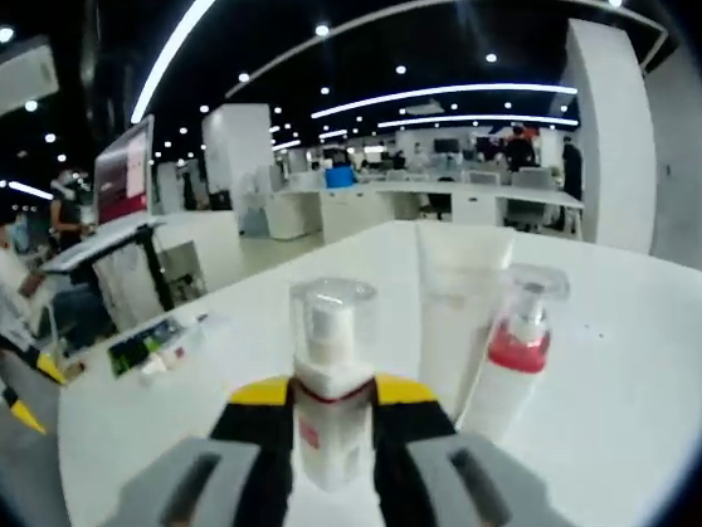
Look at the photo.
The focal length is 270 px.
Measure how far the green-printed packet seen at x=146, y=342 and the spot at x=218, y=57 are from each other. ~3.84m
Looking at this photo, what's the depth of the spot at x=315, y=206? ~3.96m
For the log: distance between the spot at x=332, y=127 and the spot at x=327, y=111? ~0.42m
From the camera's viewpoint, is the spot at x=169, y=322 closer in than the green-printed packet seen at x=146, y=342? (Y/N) N
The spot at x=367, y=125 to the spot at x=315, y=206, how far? ~2.88m
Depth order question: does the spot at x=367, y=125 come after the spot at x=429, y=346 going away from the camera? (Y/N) Y
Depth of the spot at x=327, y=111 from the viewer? ~5.16m
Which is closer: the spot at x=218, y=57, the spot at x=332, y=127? The spot at x=218, y=57
